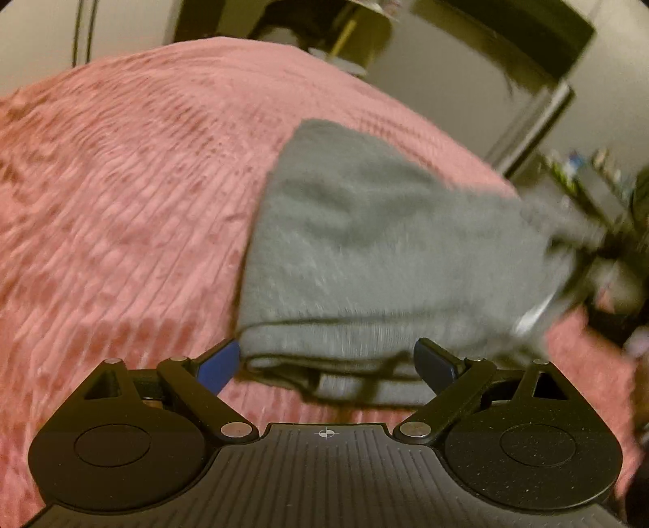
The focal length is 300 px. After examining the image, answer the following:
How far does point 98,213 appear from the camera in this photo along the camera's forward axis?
0.617 ft

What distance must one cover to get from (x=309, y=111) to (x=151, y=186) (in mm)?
278

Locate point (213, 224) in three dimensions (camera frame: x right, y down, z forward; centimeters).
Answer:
(-9.1, -3.8, 23.3)

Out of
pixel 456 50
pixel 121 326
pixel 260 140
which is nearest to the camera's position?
pixel 121 326

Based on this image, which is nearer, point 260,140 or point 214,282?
point 214,282

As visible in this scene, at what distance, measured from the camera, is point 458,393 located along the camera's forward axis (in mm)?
75

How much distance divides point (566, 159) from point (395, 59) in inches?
48.33

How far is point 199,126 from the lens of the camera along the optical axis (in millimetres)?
298

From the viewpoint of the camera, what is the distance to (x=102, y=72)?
11.60 inches

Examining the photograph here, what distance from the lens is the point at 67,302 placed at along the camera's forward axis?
0.477 ft

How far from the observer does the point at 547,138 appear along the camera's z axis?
4.227 feet

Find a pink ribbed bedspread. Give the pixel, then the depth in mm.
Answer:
[121,195], 206 mm

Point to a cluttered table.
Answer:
(596,178)

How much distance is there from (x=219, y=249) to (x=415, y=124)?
1.698 feet

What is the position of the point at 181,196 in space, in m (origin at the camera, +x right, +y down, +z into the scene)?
(-0.124, -0.063, 0.235)

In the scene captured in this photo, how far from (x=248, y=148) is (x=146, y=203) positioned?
0.140m

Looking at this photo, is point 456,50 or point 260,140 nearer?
point 260,140

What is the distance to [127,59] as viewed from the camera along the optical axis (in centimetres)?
34.6

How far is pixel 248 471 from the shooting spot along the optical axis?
4.8cm
